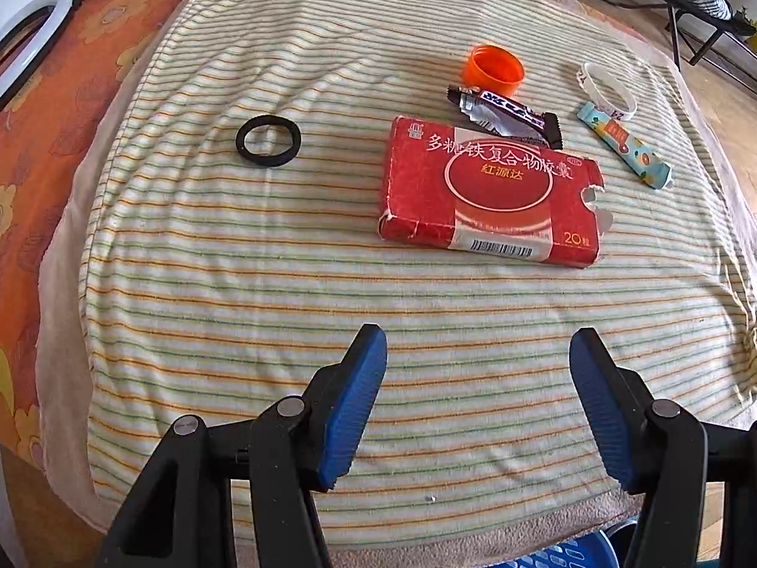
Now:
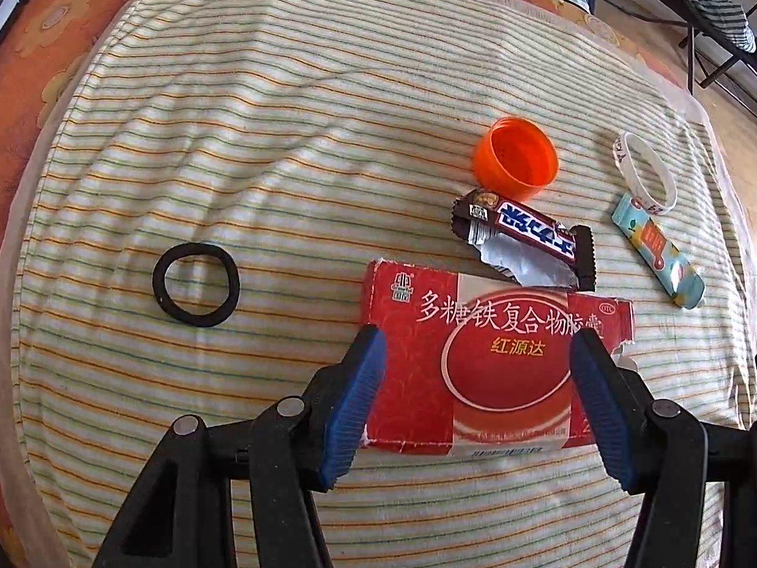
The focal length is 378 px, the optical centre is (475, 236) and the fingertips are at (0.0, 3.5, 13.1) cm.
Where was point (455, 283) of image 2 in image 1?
[452, 132]
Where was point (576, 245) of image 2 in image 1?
[545, 122]
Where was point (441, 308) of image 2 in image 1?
[443, 144]
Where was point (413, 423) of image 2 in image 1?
[424, 209]
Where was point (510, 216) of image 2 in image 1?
[489, 97]
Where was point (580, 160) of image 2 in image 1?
[548, 80]
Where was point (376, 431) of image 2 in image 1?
[395, 211]
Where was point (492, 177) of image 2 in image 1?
[476, 79]
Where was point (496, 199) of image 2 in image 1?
[479, 89]
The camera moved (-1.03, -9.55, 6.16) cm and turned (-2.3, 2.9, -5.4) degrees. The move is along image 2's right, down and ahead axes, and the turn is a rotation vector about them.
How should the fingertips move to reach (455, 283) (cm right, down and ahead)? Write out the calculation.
In image 1: (452, 132)
Lens distortion: small
With the camera's turn undone = (452, 132) rotated by (2.3, -2.9, 5.4) degrees = (443, 112)
Disparity in y = 112 - 283 = -171 px
Pixels from centre = 112 - 236 = -124 px
Depth = (focal length × move down - pixels from centre × move ahead) / disparity = (378 × (-9.55) - (-124) × 6.16) / (-171) = (-3609.9 - (-763.84)) / (-171) = -2846.06 / (-171) = 16.6 cm
Right of the camera = (x - centre x) × depth / focal length = (455 - 475) × 16.6 / 378 = -0.9 cm
Down from the camera = (y - centre y) × depth / focal length = (283 - 236) × 16.6 / 378 = 2.1 cm
From the fingertips = (right, down, depth) - fingertips = (-0.9, 2.1, 16.6) - (0.0, 3.5, 13.1) = (-0.9, -1.4, 3.5) cm
Is that point where the fingertips would close? no
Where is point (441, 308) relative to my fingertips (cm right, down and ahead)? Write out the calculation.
In image 1: (443, 144)
Lens distortion: small
With the camera's turn undone = (443, 144) rotated by (2.3, -2.9, 5.4) degrees = (433, 124)
Disparity in y = 124 - 308 = -184 px
Pixels from centre = 124 - 236 = -112 px
Depth = (focal length × move down - pixels from centre × move ahead) / disparity = (378 × (-9.55) - (-112) × 6.16) / (-184) = (-3609.9 - (-689.92)) / (-184) = -2919.98 / (-184) = 15.9 cm
Right of the camera = (x - centre x) × depth / focal length = (441 - 475) × 15.9 / 378 = -1.4 cm
Down from the camera = (y - centre y) × depth / focal length = (308 - 236) × 15.9 / 378 = 3.0 cm
From the fingertips = (right, down, depth) - fingertips = (-1.4, 3.0, 15.9) - (0.0, 3.5, 13.1) = (-1.4, -0.5, 2.8) cm
Is that point where the fingertips would close? no
